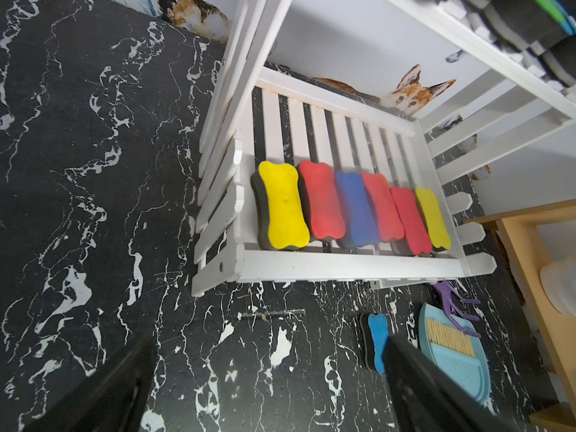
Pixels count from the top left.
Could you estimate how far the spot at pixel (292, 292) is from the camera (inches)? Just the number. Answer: 13.3
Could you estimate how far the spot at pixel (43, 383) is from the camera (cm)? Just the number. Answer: 19.7
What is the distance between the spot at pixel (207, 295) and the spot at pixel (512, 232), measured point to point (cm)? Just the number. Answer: 63.6
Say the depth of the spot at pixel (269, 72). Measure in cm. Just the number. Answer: 25.5
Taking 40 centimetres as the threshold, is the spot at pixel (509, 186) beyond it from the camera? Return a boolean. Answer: True
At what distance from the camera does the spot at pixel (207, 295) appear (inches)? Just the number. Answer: 11.2
